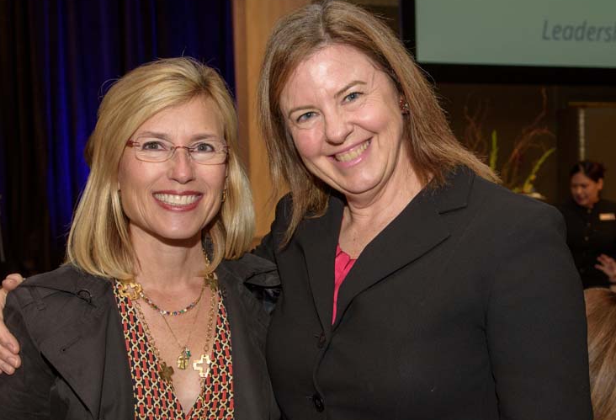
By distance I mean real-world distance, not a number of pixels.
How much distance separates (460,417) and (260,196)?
519 centimetres

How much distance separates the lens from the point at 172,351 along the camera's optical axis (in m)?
1.80

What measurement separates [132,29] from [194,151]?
616 centimetres

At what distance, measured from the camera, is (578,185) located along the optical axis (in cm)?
620

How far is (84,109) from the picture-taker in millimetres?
7567

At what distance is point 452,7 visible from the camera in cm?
602

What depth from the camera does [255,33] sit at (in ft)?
24.1

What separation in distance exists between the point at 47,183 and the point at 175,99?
615 centimetres

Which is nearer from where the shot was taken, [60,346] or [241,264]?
[60,346]

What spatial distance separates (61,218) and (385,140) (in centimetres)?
644

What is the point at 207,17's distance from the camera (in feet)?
25.1

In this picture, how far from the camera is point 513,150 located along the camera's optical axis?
325 inches

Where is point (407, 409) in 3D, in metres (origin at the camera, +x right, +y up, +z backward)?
(0.18, -0.37, -1.50)

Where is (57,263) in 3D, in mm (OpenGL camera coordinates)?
(-2382, -504, -7598)

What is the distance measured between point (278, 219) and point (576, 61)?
16.4ft

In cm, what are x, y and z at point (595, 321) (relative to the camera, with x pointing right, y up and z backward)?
(71, -28, -204)

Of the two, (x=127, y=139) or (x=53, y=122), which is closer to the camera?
(x=127, y=139)

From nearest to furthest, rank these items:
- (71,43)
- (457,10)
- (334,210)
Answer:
(334,210) → (457,10) → (71,43)

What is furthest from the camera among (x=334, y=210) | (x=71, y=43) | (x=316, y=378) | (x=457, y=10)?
(x=71, y=43)

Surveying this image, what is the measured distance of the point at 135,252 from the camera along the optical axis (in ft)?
6.22

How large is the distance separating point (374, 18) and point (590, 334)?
37.4 inches

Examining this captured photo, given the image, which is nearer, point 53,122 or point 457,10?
point 457,10

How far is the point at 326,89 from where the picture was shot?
168 cm
